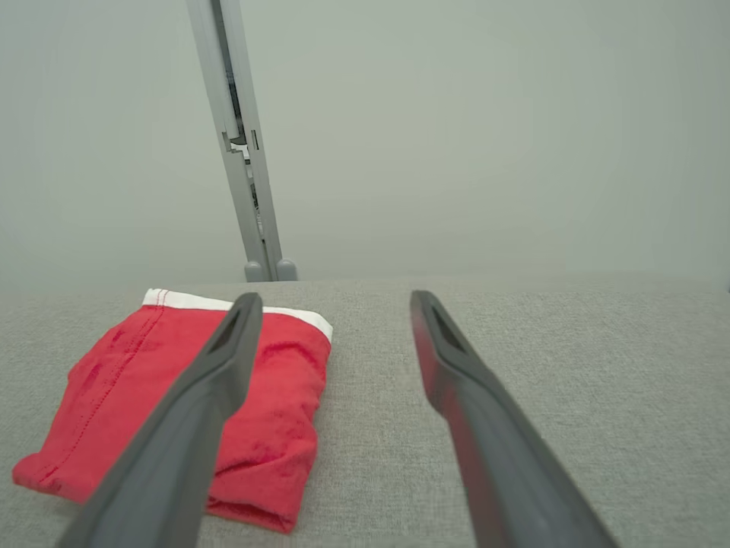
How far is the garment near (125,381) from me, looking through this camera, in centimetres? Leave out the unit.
21.8
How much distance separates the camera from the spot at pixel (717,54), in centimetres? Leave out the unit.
58.9
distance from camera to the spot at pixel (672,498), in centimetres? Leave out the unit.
19.9
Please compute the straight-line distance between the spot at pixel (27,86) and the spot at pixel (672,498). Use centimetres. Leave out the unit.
97.3
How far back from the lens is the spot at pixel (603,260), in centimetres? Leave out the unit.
74.8
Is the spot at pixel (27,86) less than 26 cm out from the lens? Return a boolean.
false
